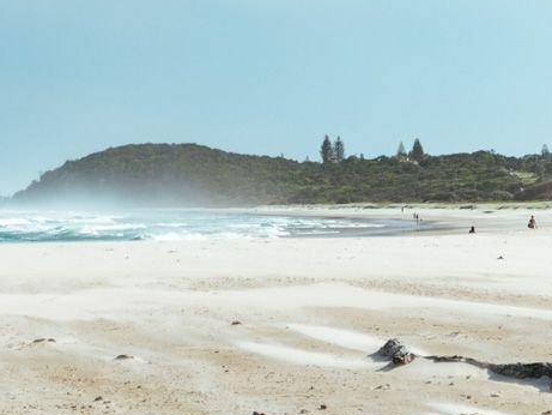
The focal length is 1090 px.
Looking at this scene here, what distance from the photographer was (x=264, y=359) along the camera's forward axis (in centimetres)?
998

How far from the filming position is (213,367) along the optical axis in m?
9.60

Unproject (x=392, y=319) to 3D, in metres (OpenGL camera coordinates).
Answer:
(1.30, -1.25, -12.12)

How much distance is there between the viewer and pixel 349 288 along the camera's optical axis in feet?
50.4

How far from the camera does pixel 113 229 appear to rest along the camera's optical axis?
1884 inches

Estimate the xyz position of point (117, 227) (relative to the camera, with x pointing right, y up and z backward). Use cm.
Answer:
(-722, -95, -5150)

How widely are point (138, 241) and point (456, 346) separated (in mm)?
23419

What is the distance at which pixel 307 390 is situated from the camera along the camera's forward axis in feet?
28.0

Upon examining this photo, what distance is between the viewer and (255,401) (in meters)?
8.16

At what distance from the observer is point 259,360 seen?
32.6 ft

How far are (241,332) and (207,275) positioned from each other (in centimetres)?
648

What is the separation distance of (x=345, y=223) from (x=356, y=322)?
143ft

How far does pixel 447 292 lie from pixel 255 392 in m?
6.90

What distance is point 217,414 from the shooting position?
25.4ft

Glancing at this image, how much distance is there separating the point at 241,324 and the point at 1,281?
6120mm

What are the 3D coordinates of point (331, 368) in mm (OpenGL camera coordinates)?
(479, -1404, -9472)

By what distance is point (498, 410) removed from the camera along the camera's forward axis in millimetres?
7581

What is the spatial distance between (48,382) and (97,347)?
1.66 metres
